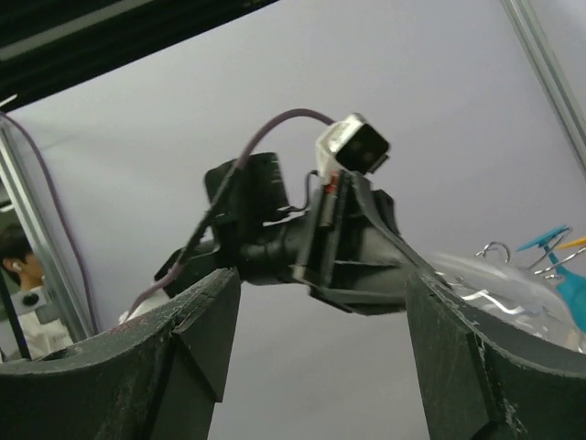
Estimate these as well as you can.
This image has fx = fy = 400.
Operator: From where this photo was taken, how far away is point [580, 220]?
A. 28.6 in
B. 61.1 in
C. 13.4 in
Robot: A
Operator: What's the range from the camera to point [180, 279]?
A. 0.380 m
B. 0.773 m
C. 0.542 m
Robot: A
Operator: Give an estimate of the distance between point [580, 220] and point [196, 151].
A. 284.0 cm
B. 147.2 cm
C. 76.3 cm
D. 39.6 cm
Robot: C
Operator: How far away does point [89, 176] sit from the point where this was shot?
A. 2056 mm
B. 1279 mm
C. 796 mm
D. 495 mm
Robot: C
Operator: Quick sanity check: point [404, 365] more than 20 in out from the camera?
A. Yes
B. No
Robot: A
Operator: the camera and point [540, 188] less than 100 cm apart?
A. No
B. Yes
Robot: B
